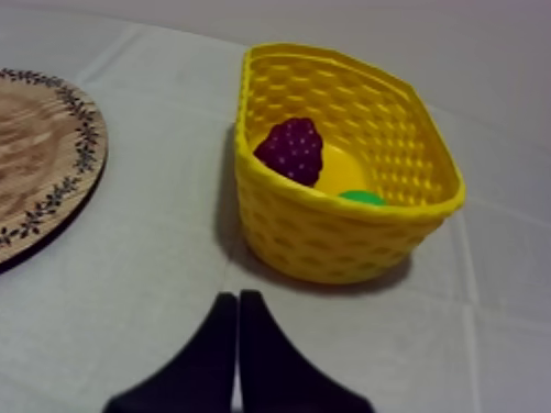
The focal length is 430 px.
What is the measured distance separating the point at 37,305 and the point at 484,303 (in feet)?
1.233

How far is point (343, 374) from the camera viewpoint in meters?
0.281

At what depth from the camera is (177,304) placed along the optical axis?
0.288 metres

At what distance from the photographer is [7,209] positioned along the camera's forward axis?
296 mm

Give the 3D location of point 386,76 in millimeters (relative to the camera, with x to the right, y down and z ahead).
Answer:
(113, -132, 410)

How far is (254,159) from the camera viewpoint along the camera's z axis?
0.838 ft

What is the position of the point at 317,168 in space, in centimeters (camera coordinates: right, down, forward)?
(3.7, -3.3, 37.3)

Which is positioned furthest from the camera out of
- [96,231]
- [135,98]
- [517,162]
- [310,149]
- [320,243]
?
[517,162]

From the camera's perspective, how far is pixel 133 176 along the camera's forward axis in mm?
363

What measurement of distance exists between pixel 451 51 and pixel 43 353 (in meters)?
0.632

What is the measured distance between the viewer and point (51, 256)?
0.285m

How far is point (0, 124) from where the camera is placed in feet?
1.191

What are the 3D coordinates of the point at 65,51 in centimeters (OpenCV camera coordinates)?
(-27.4, -20.6, 48.7)

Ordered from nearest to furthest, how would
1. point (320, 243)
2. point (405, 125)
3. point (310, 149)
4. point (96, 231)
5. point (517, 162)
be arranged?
point (320, 243), point (96, 231), point (310, 149), point (405, 125), point (517, 162)

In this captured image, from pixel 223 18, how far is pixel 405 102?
0.321m

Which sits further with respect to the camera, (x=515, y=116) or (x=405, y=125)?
(x=515, y=116)

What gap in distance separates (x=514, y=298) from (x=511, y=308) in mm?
14

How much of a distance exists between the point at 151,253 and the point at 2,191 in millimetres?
145

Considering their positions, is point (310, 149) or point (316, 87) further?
point (316, 87)

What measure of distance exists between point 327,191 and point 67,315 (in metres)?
0.258

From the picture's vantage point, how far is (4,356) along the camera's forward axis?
0.222m

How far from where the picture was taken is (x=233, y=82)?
1.682 feet

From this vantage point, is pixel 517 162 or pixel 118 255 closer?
pixel 118 255
